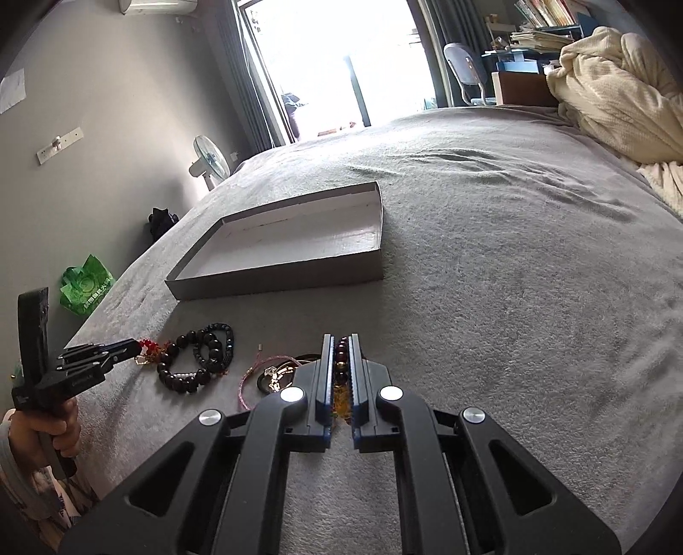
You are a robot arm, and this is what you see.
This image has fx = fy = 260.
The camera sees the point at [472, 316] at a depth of 18.9 centimeters.
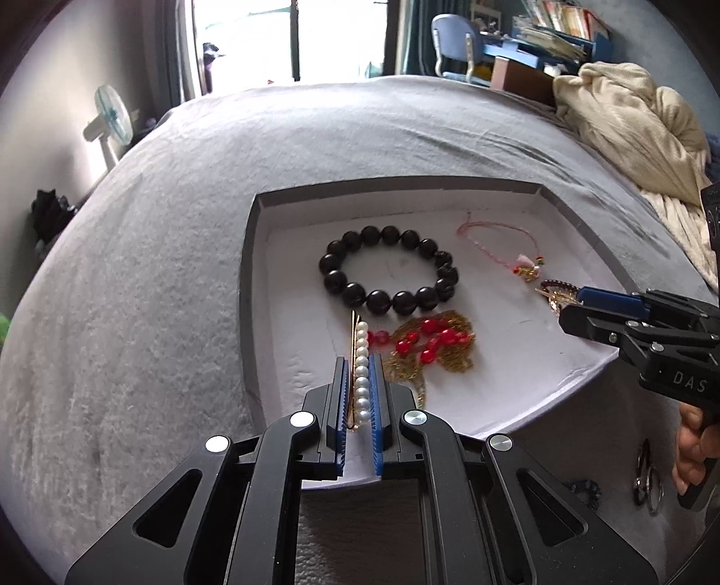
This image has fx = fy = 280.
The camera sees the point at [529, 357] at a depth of 14.9 centimeters.
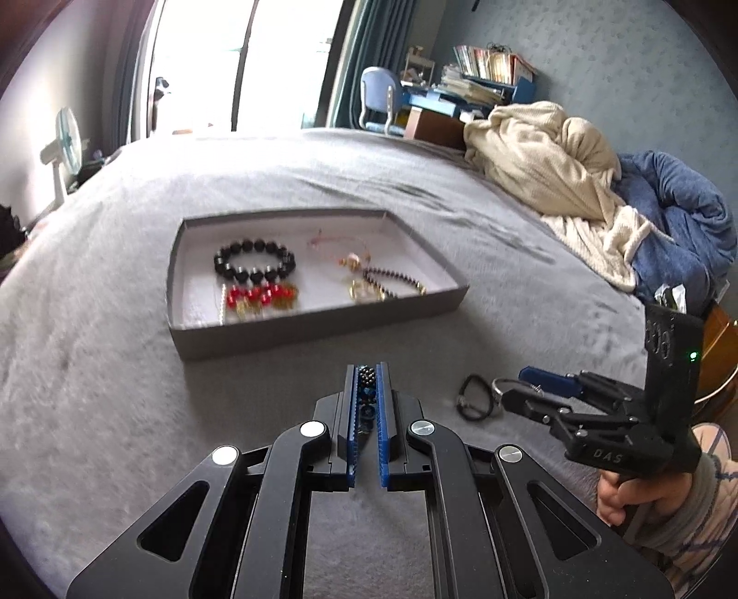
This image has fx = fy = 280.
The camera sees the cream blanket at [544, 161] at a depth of 78.0 centimeters.
